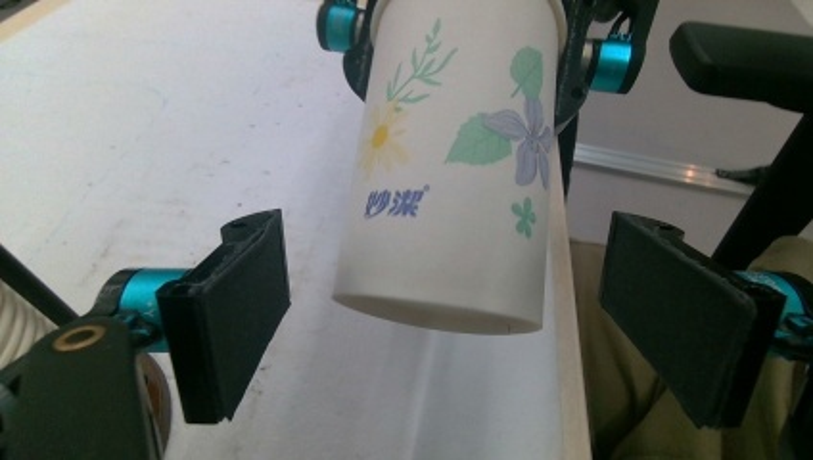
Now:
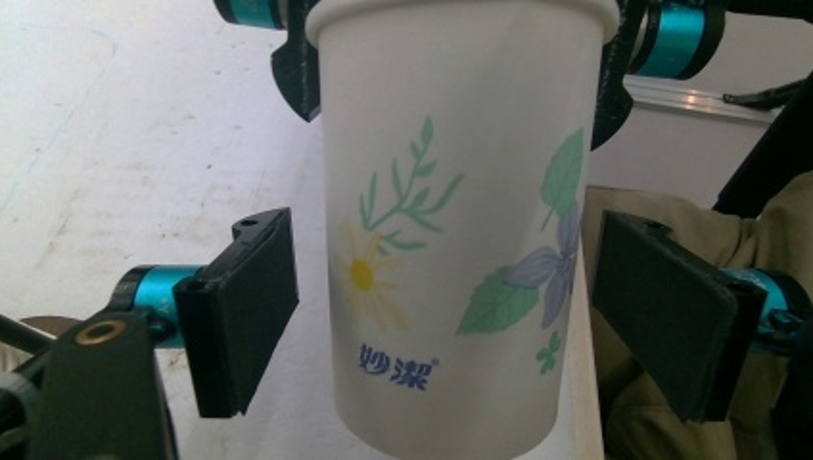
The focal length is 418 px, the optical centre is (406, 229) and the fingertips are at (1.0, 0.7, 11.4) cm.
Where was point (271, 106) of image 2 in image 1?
[298, 156]
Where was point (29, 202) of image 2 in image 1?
[78, 228]
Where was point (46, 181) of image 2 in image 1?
[95, 211]
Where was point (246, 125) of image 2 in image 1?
[274, 171]
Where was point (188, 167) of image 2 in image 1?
[221, 204]
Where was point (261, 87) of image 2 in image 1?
[290, 139]
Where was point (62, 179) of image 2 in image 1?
[109, 210]
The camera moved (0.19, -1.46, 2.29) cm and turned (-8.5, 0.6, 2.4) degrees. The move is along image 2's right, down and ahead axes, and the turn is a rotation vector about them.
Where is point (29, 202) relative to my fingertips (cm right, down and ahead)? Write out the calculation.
Match in image 1: (78, 228)
Lens distortion: small
With the camera's turn undone = (78, 228) rotated by (8.5, -0.6, -2.4) degrees = (67, 179)
Shift in x = 67 - 29 = 38 px
Pixels from centre = 67 - 406 = -339 px
Depth = (focal length · move right - pixels from centre · move ahead) / shift = (418 · 0.19 - (-339) · 2.29) / 38 = (79.42 - (-776.31)) / 38 = 855.73 / 38 = 22.5 cm
Right of the camera ≈ -20.5 cm
Down from the camera ≈ -1.5 cm
From the fingertips = (right, down, depth) - fingertips = (-20.5, -1.5, 22.5) - (1.0, 0.7, 11.4) = (-21.5, -2.2, 11.1) cm
Between the fingers? no
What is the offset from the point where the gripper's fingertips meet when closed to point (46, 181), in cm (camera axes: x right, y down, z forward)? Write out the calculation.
Match in image 1: (95, 211)
Lens distortion: small
With the camera's turn undone = (95, 211) rotated by (8.5, -0.6, -2.4) degrees = (81, 161)
Shift in x = 81 - 46 = 35 px
Pixels from centre = 81 - 406 = -325 px
Depth = (focal length · move right - pixels from centre · move ahead) / shift = (418 · 0.19 - (-325) · 2.29) / 35 = (79.42 - (-744.25)) / 35 = 823.67 / 35 = 23.5 cm
Right of the camera ≈ -20.5 cm
Down from the camera ≈ -2.8 cm
From the fingertips = (right, down, depth) - fingertips = (-20.5, -2.8, 23.5) - (1.0, 0.7, 11.4) = (-21.5, -3.5, 12.1) cm
Between the fingers? no
